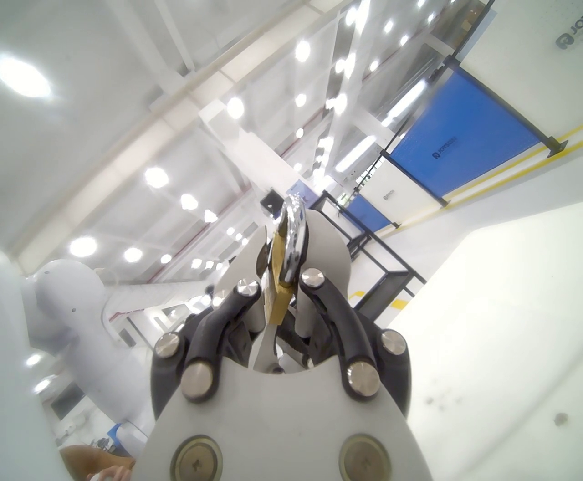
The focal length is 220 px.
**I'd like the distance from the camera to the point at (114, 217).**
Its depth is about 112.9 in.

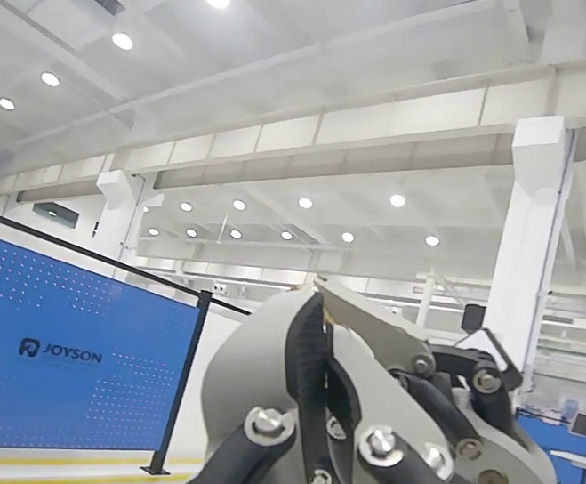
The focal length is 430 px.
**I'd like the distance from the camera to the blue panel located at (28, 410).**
Its depth is about 78.9 in.

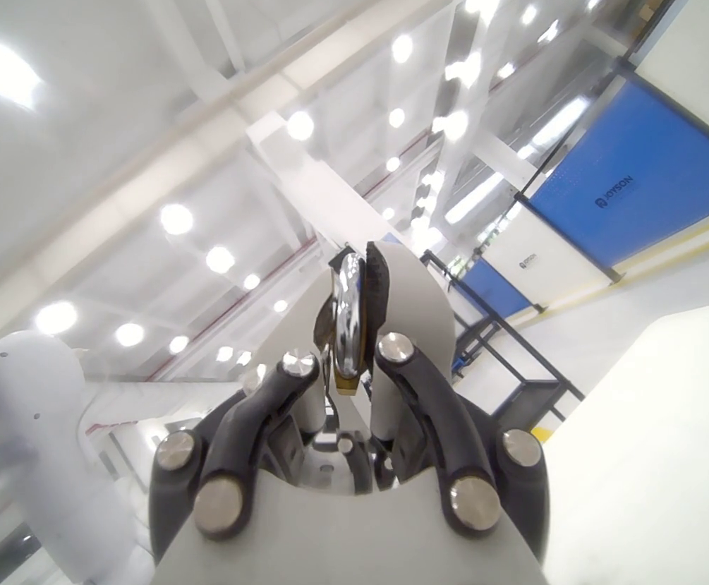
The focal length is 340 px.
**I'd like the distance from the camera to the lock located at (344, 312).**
Its depth is about 4.2 in.

